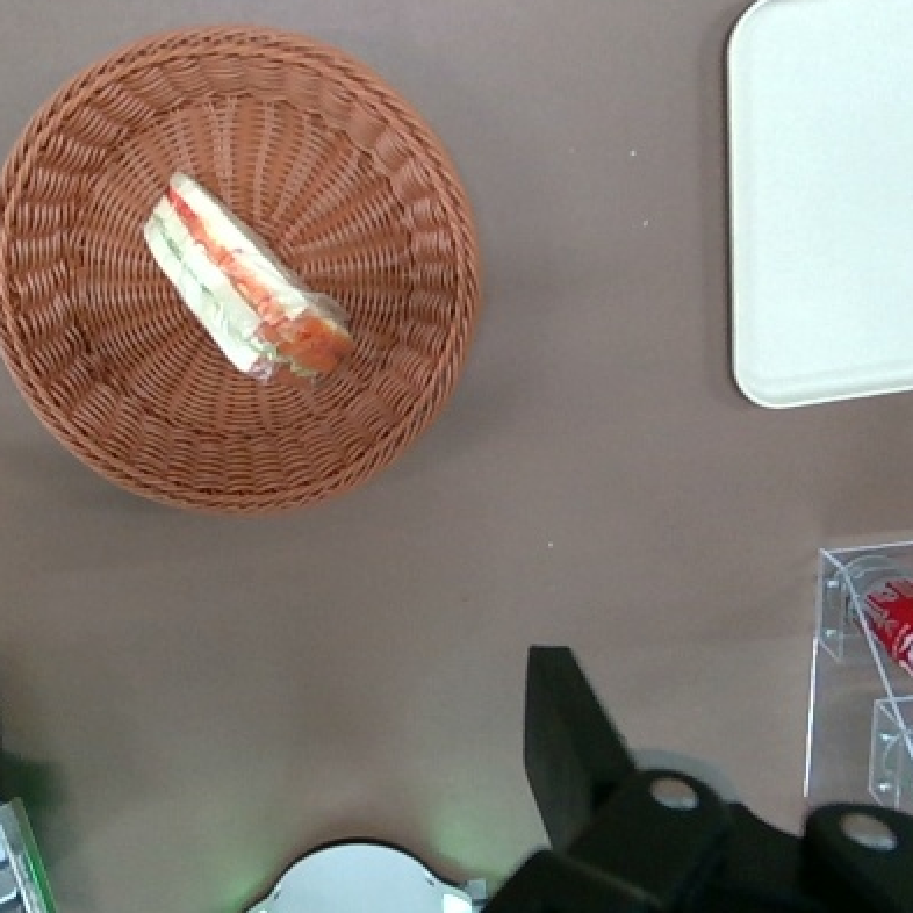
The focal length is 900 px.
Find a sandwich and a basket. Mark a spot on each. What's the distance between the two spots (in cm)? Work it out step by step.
Sandwich: pixel (242, 282), depth ≈ 48.6 cm
Basket: pixel (75, 361), depth ≈ 58.0 cm
Offset across the image ≈ 12.5 cm
Depth offset = 58.0 - 48.6 = 9.4 cm
Straight-line distance = √(offset across the image² + depth offset²) = √(12.5² + 9.4²) = 15.6 cm
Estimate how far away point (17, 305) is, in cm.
54.4
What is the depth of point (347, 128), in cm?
54.5
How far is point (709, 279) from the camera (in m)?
0.59
